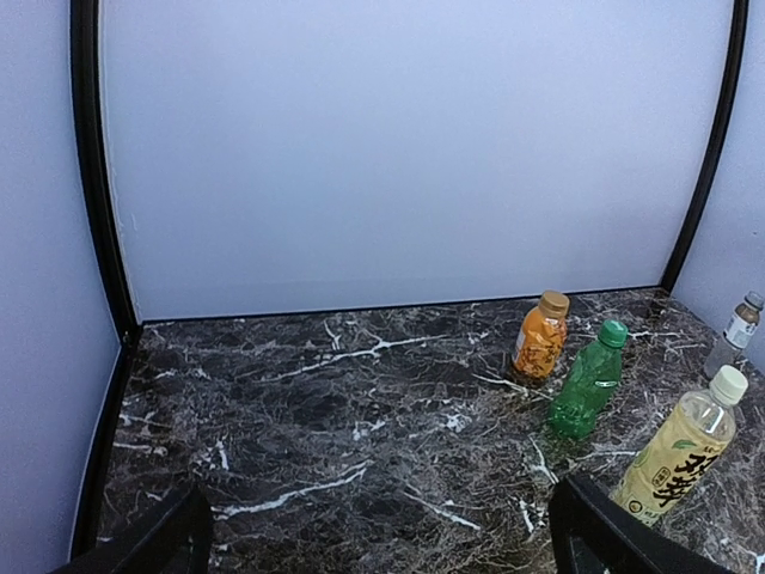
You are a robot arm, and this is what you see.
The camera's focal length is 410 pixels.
- what's the side-to-side gap from the fingers to the green cap at (612, 335)
(in mm)
- 244 millimeters to the right
- So how far away from us is the green bottle at (593, 377) in this picture, in mm?
- about 391 millimeters
- How far would my fingertips travel in a straight line to get to the label at (678, 455), in mm?
- about 312 millimeters
- Tell me the sideways distance I'd have to cover to line up with the green bottle at (593, 377). (in mm)
- 234 millimeters to the right
- How far ahead along the tool axis is the green cap at (612, 335) from the TCP, in mm?
- about 260 millimeters
